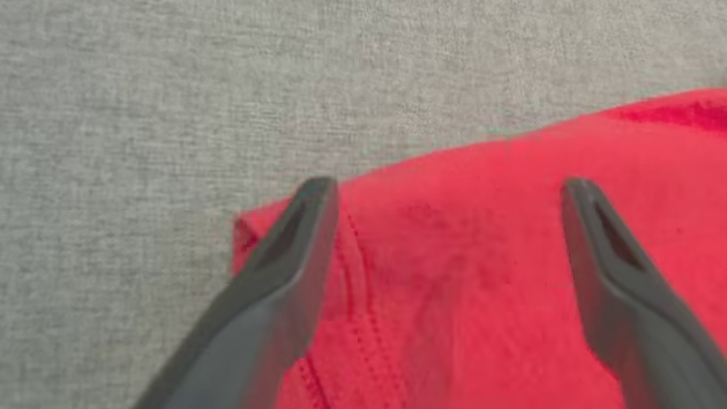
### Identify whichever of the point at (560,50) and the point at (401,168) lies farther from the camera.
point at (560,50)

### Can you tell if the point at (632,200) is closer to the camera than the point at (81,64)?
Nope

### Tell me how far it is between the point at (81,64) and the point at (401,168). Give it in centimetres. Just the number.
8.2

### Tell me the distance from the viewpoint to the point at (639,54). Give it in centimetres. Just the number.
19.8

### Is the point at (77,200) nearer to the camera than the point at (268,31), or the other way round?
point at (77,200)

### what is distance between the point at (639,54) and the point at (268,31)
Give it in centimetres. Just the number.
13.6

